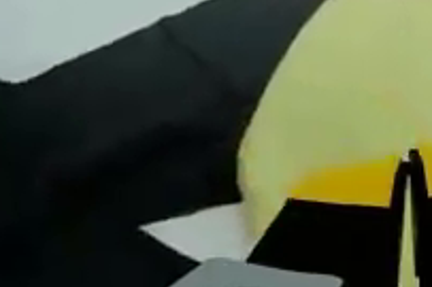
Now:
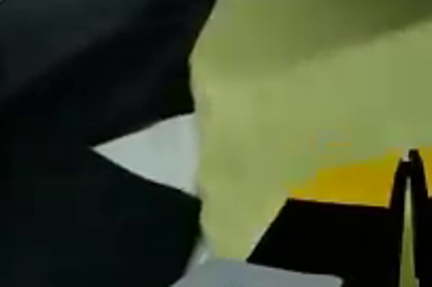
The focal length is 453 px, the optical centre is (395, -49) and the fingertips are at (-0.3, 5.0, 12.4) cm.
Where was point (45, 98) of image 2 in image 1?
[92, 175]
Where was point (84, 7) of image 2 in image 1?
[128, 92]
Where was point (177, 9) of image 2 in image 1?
[222, 103]
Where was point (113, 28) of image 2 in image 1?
[158, 116]
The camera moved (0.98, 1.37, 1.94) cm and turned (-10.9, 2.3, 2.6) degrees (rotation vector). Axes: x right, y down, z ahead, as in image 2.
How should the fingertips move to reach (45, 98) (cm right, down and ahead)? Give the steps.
Match in image 1: (92, 175)
Lens distortion: too large to triangulate
Depth by eye ≈ 13.7 cm
Right of the camera ≈ -14.4 cm
Down from the camera ≈ 6.1 cm
Offset = (right, down, depth) - fingertips = (-14.4, 6.1, 13.7) - (-0.3, 5.0, 12.4) = (-14.1, 1.1, 1.3) cm
If I closed now, would that point be between the fingertips? no
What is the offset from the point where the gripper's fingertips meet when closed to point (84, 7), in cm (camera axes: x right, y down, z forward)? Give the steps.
Match in image 1: (128, 92)
Lens distortion: too large to triangulate
Depth by eye ≈ 18.3 cm
Right of the camera ≈ -15.3 cm
Down from the camera ≈ 2.8 cm
Offset = (right, down, depth) - fingertips = (-15.3, 2.8, 18.3) - (-0.3, 5.0, 12.4) = (-15.0, -2.2, 5.9) cm
If I closed now, would that point be between the fingertips? no
